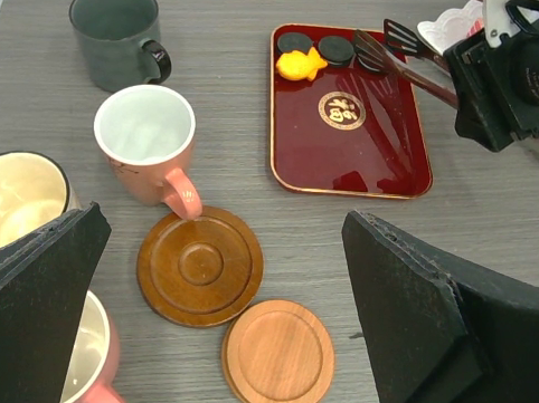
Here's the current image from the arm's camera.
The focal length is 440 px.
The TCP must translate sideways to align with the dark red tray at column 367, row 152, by 15.2 centimetres right.
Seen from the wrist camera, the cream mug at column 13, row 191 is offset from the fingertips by 18.3 centimetres left.
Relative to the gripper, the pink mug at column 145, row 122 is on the left.
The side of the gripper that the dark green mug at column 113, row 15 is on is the left.
